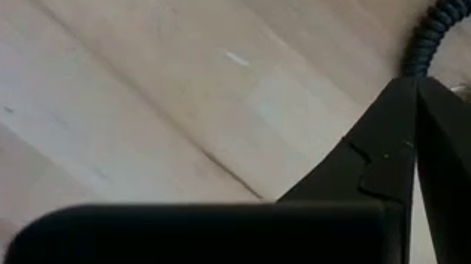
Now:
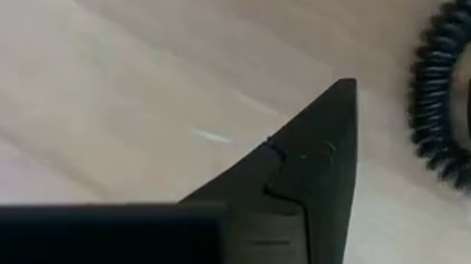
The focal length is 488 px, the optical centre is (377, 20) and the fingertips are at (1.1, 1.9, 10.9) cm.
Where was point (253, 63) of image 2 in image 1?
[288, 11]
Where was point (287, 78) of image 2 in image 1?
[311, 28]
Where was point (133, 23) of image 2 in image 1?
out of view
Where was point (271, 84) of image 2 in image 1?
[297, 29]
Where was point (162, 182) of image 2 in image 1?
[190, 90]
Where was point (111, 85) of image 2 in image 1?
[171, 5]
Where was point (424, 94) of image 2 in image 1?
[411, 65]
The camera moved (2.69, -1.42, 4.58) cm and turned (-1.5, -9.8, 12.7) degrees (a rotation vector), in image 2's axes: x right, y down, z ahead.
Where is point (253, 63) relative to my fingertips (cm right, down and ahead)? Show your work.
In image 1: (288, 11)
Lens distortion: small
Corrected for the turn = (288, 11) rotated by (1.5, 9.8, -12.7) degrees = (371, 9)
Parallax in x = 371 - 253 = 118 px
Pixels from centre = 371 - 377 = -6 px
Depth = (focal length · move right - pixels from centre · move ahead) / parallax = (488 · 2.69 - (-6) · 4.58) / 118 = (1312.72 - (-27.48)) / 118 = 1340.2 / 118 = 11.4 cm
Right of the camera = (x - centre x) · depth / focal length = (253 - 377) · 11.4 / 488 = -2.9 cm
Down from the camera = (y - centre y) · depth / focal length = (63 - 20) · 11.4 / 488 = 1.0 cm
Offset = (right, down, depth) - fingertips = (-2.9, 1.0, 11.4) - (1.1, 1.9, 10.9) = (-4.0, -0.9, 0.5) cm
Between the fingers? maybe
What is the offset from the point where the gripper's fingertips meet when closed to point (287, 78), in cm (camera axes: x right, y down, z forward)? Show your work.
In image 1: (311, 28)
Lens distortion: small
Corrected for the turn = (311, 28) rotated by (1.5, 9.8, -12.7) degrees = (396, 20)
Parallax in x = 396 - 287 = 109 px
Pixels from centre = 396 - 377 = 19 px
Depth = (focal length · move right - pixels from centre · move ahead) / parallax = (488 · 2.69 - 19 · 4.58) / 109 = (1312.72 - 87.02) / 109 = 1225.7 / 109 = 11.2 cm
Right of the camera = (x - centre x) · depth / focal length = (287 - 377) · 11.2 / 488 = -2.1 cm
Down from the camera = (y - centre y) · depth / focal length = (78 - 20) · 11.2 / 488 = 1.3 cm
Offset = (right, down, depth) - fingertips = (-2.1, 1.3, 11.2) - (1.1, 1.9, 10.9) = (-3.2, -0.6, 0.3) cm
Between the fingers? maybe
